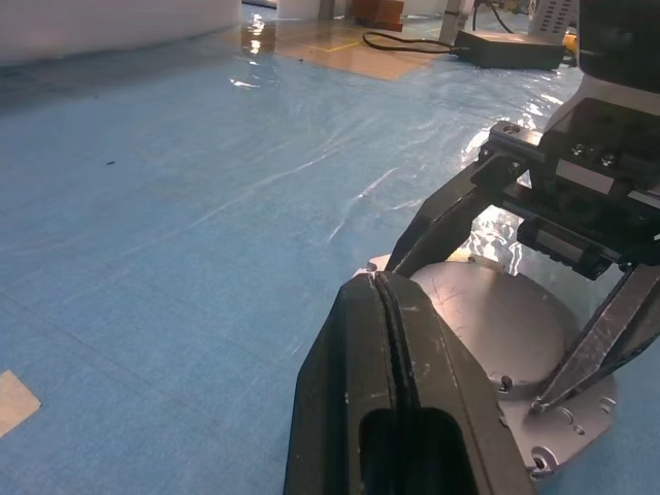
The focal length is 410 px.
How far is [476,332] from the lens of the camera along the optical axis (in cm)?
13.3

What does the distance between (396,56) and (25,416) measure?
2.381 ft

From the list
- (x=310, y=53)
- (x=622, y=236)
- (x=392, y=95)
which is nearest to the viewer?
(x=622, y=236)

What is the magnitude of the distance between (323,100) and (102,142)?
0.790ft

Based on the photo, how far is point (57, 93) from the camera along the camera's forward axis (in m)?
0.398

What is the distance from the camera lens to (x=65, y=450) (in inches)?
5.12

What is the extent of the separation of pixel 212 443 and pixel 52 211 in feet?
0.618

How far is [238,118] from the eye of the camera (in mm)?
394

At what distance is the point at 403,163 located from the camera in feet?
1.131

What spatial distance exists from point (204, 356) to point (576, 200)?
158 mm

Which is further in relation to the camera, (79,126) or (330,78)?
(330,78)

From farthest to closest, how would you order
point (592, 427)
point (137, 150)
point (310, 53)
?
point (310, 53)
point (137, 150)
point (592, 427)

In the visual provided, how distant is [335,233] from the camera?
24.9 cm

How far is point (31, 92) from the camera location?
39.3 cm

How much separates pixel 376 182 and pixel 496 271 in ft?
0.545

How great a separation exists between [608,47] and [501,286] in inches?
3.45

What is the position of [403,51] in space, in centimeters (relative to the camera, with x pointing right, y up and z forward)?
(13.1, 37.1, 73.9)

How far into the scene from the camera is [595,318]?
0.376 ft

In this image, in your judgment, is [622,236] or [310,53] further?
[310,53]

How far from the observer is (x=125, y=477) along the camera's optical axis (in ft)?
0.410

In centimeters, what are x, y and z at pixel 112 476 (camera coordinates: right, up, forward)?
(-6.9, -7.1, 12.5)

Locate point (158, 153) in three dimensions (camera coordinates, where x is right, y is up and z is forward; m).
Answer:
(-0.138, 0.078, 0.318)

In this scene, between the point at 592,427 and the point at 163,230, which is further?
the point at 163,230
